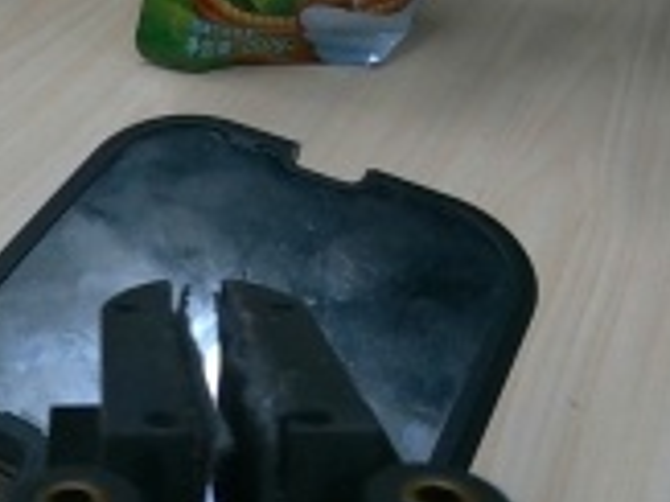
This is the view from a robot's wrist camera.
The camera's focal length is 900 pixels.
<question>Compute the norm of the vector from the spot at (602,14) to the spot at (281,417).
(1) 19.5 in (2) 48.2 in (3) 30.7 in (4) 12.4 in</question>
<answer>(4) 12.4 in</answer>
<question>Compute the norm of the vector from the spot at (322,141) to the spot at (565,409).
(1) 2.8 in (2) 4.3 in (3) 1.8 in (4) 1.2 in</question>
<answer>(2) 4.3 in</answer>
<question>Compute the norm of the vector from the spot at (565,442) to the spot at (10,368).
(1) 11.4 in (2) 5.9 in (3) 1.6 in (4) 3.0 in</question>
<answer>(2) 5.9 in</answer>
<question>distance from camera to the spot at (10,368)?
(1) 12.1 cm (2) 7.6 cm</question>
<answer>(1) 12.1 cm</answer>
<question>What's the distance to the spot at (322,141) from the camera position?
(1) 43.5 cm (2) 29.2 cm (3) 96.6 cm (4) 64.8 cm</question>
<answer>(2) 29.2 cm</answer>
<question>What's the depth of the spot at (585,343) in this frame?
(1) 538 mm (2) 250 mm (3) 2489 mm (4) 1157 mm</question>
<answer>(2) 250 mm</answer>
